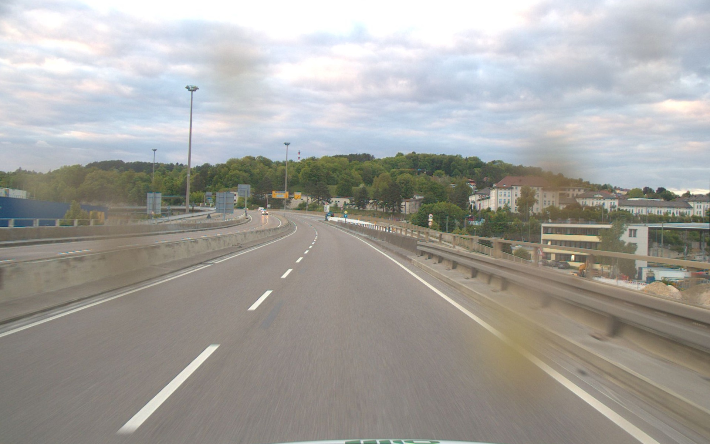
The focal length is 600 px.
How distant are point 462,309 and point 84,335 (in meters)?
6.13

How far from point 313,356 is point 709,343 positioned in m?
4.00

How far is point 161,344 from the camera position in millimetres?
7408

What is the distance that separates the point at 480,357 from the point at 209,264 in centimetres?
1548

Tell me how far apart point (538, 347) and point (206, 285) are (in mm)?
9127

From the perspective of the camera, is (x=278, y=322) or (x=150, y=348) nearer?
(x=150, y=348)

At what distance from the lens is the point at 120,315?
31.2ft

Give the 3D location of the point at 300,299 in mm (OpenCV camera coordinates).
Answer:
(-1179, 1510, 11628)

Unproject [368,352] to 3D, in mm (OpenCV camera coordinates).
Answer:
(92, 1481, 6918)

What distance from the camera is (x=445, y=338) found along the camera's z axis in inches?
311

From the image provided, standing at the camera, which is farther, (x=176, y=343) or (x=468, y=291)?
(x=468, y=291)

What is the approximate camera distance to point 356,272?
1821 cm

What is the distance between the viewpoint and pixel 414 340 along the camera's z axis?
7.76 metres

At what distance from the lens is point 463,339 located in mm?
7843

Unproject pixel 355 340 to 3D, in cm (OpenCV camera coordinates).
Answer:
(-7, 150, 769)

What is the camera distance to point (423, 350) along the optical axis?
281 inches

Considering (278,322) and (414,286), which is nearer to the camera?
(278,322)

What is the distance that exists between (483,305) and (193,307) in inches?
211

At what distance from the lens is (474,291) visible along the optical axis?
39.9 ft

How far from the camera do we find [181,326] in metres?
8.60

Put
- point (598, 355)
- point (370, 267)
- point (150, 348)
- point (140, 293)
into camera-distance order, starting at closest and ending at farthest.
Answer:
1. point (598, 355)
2. point (150, 348)
3. point (140, 293)
4. point (370, 267)

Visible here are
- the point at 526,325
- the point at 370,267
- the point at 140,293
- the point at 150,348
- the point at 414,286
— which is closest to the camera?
the point at 150,348

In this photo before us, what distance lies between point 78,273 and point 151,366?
7474 mm
